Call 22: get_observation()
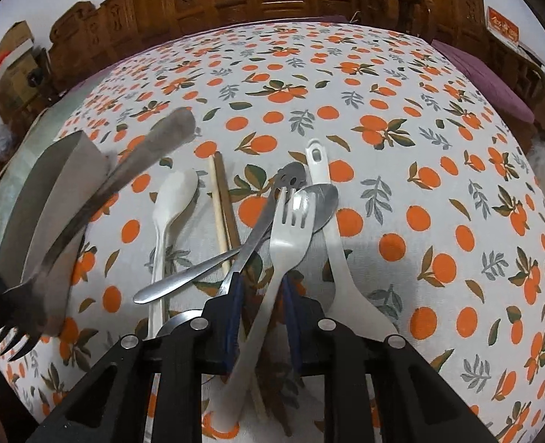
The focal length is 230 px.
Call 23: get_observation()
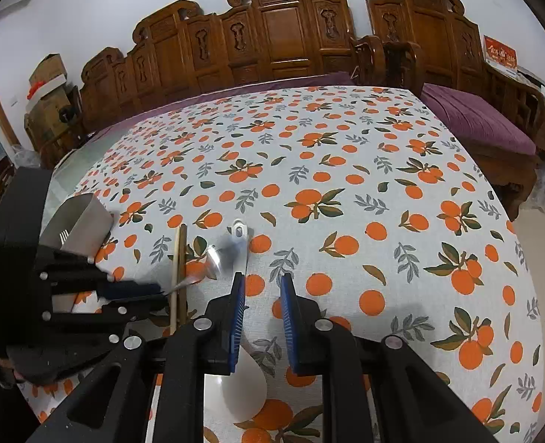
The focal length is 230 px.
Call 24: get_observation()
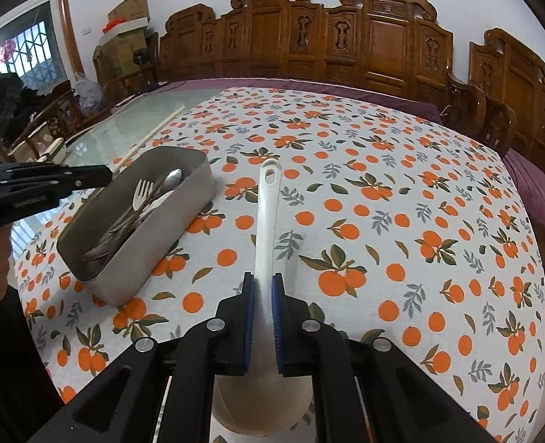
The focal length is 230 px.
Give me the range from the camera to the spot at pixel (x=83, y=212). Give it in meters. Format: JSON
{"estimate_m": 0.217}
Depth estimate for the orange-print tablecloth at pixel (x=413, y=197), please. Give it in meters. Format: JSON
{"estimate_m": 0.269}
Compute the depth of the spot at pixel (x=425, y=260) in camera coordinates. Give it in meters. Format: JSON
{"estimate_m": 0.204}
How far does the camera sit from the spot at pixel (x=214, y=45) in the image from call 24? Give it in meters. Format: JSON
{"estimate_m": 1.203}
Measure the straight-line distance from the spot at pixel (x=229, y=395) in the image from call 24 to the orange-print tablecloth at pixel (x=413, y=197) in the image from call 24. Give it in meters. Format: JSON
{"estimate_m": 0.304}
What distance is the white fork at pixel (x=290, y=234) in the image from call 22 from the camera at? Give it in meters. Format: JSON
{"estimate_m": 0.137}
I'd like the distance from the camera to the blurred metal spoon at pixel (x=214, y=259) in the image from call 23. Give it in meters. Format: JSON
{"estimate_m": 0.191}
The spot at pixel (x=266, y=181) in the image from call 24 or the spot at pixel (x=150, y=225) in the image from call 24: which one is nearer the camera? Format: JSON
{"estimate": "spot at pixel (x=266, y=181) in the image from call 24"}
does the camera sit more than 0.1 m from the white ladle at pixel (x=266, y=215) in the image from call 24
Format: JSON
{"estimate": true}
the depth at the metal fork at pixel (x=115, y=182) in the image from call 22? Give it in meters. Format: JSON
{"estimate_m": 0.083}
